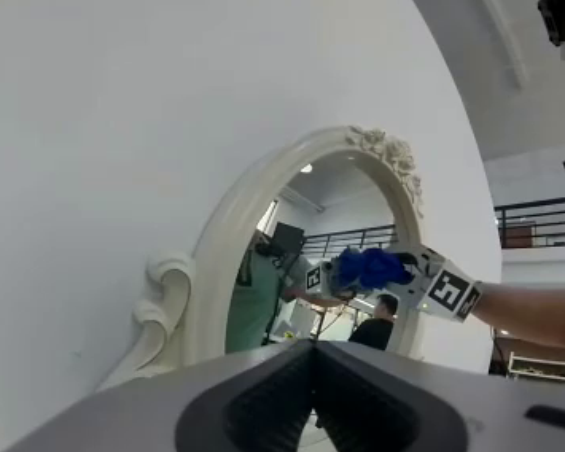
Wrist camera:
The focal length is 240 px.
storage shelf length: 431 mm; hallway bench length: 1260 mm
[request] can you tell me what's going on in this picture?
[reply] a gripper camera faces an ornate white-framed mirror, with a blue cloth held up against the glass by another gripper and people reflected in it.
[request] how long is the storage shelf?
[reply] 431 mm
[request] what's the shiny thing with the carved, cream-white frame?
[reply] a mirror
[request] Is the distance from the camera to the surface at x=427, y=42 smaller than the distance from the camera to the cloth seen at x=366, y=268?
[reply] No.
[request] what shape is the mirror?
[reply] it's oval.
